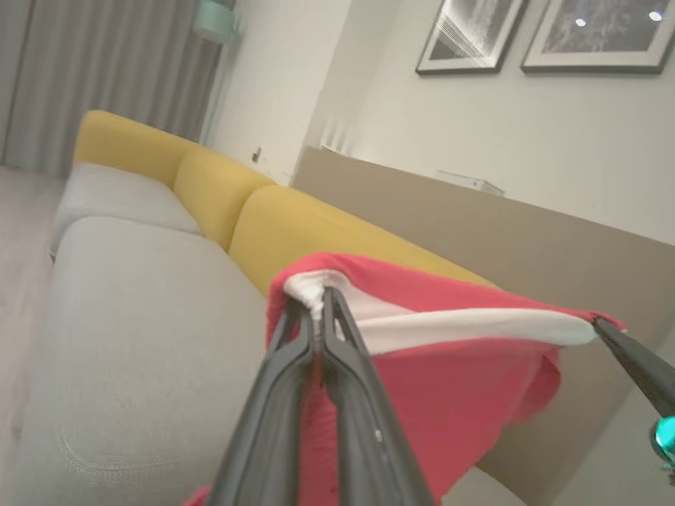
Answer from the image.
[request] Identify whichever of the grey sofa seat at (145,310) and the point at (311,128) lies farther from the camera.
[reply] the point at (311,128)
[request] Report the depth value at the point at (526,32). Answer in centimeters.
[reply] 130.5 cm
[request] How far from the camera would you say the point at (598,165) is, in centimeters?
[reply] 107.4 cm
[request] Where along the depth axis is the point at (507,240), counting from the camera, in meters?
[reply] 0.927 m
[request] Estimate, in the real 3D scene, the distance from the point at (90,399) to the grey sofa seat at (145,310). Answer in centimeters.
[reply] 27.3 cm
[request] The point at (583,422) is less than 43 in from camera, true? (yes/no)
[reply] yes
